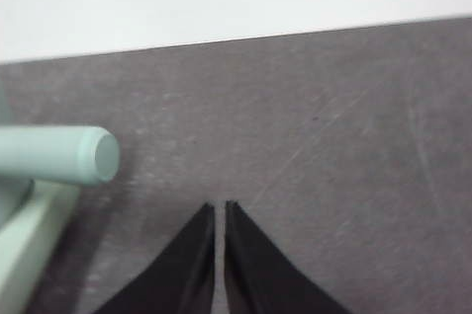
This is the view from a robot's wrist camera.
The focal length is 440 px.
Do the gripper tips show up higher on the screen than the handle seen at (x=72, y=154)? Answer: No.
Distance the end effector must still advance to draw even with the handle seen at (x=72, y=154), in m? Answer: About 0.099 m, forward only.
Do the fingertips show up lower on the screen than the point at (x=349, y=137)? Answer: Yes.
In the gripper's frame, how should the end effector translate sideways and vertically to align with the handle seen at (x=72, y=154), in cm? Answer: It's 7.4 cm left and 3.0 cm down in the gripper's frame.
